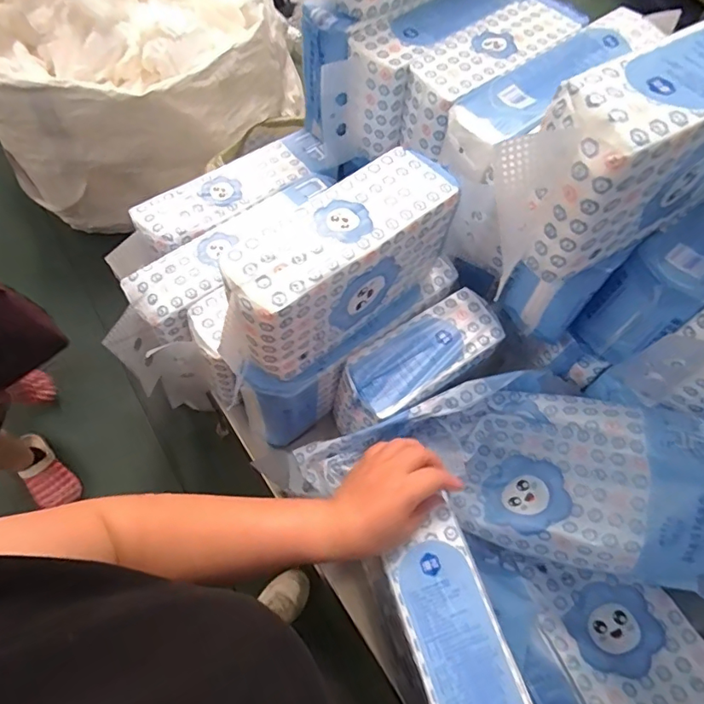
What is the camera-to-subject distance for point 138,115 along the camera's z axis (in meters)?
1.251

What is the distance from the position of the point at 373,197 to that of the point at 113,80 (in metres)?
1.178

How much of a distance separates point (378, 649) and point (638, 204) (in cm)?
57.2

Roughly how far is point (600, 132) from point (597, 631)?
1.733 ft

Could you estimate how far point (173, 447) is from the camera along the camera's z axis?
1336 millimetres

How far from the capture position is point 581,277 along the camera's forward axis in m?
0.507

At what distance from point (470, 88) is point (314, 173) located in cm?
24.2

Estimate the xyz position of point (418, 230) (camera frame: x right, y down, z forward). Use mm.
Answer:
(70, -127, 524)

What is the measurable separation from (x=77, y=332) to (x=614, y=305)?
1.730 m

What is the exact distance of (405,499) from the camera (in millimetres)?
459

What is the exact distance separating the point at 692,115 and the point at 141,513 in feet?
1.720

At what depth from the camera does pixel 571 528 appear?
1.770ft

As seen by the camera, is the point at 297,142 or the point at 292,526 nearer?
the point at 292,526

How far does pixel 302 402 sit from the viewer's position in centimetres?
60.0

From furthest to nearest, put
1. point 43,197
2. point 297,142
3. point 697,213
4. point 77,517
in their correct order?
point 43,197
point 297,142
point 697,213
point 77,517

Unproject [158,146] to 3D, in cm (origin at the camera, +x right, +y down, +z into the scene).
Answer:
(-52.9, -56.2, 137.0)

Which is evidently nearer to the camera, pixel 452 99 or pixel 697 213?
pixel 697 213

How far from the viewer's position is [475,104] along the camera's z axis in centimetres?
59.0

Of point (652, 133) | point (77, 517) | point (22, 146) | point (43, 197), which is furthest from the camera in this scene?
point (43, 197)

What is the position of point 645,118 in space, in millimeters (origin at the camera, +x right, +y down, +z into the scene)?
(208, -166, 355)

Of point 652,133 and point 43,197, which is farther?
point 43,197

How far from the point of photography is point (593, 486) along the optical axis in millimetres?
547

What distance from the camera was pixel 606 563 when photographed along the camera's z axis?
0.535 m
